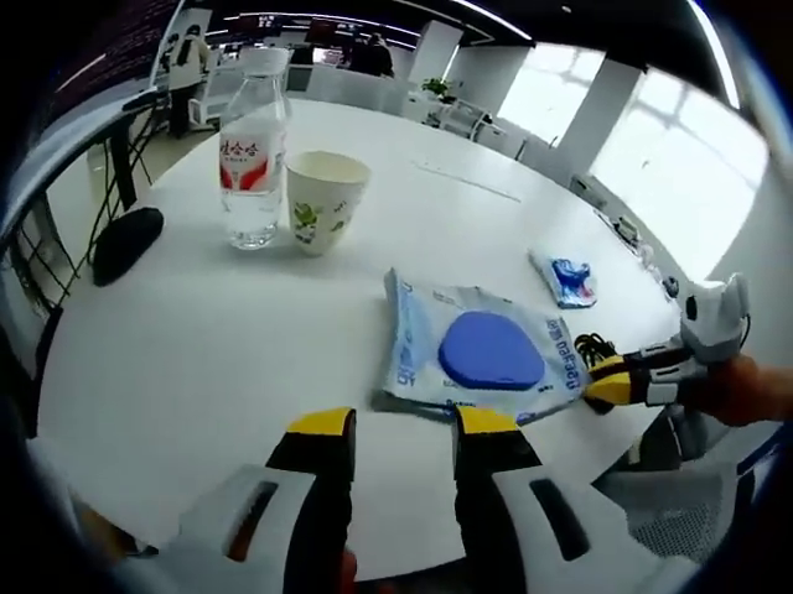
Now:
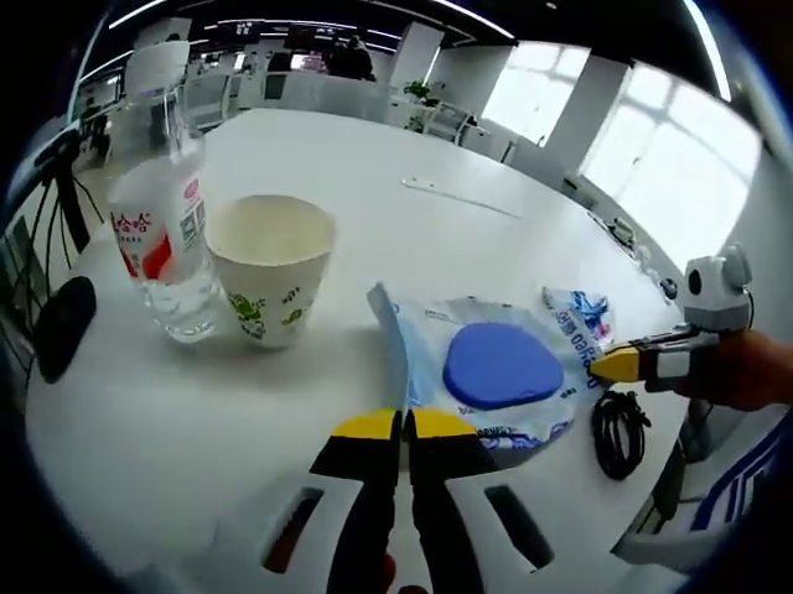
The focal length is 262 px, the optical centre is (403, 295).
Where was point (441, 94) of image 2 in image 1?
[459, 92]
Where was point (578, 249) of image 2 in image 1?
[574, 234]
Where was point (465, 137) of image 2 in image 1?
[480, 135]
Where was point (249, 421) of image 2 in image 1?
[293, 298]
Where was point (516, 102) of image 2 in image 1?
[530, 102]
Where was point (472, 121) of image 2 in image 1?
[488, 119]
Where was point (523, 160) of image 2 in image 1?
[535, 158]
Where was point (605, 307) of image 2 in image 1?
[588, 273]
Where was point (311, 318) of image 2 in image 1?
[344, 242]
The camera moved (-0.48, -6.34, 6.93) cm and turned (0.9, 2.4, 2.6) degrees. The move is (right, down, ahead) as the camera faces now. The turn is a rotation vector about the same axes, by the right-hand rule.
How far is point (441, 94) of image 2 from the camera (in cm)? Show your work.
Match in image 1: (459, 92)
Lens distortion: too large to triangulate
Depth ≈ 450.8 cm
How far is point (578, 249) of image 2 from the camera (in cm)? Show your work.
Match in image 1: (574, 234)
Lens distortion: too large to triangulate
Depth ≈ 55.4 cm
